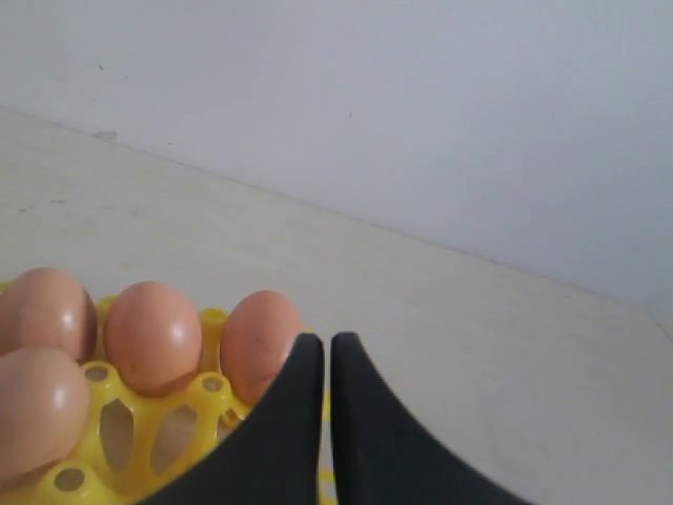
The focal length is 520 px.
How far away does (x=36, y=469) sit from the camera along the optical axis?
0.18 m

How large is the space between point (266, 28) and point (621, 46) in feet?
1.00

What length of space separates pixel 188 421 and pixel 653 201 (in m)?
0.49

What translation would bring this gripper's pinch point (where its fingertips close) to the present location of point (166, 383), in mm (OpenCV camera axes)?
(-74, 36, 111)

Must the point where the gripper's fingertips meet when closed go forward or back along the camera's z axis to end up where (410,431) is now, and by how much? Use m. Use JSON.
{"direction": "back", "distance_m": 0.042}

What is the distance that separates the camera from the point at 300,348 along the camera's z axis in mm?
107

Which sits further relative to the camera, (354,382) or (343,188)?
(343,188)

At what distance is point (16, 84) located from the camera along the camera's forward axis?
0.47 m

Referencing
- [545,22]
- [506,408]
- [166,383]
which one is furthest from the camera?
[545,22]

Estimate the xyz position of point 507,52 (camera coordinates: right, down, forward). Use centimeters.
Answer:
(14.9, -15.3, 45.0)

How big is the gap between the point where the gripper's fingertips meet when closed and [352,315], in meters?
0.28

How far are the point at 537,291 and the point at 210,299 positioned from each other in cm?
34.2

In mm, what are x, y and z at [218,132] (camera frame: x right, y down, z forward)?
(-110, -93, 491)

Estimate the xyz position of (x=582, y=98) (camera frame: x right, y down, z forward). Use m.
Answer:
(0.222, -0.118, 0.470)

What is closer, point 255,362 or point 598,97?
point 255,362

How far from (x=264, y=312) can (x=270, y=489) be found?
20.6cm

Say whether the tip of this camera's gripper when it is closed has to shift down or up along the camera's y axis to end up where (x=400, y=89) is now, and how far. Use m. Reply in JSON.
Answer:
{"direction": "up", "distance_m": 0.158}

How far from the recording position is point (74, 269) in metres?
0.34

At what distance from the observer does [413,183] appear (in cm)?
51.4

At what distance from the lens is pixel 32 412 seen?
0.18 m

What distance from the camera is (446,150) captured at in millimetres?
497

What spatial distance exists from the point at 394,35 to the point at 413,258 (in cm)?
20.5

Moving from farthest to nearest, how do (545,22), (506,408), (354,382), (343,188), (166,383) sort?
(343,188), (545,22), (506,408), (166,383), (354,382)

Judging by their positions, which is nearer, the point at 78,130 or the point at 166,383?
the point at 166,383

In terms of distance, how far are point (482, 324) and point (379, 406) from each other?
38.2cm

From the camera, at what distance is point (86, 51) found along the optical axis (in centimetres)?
45.6

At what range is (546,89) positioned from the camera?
46.7 cm
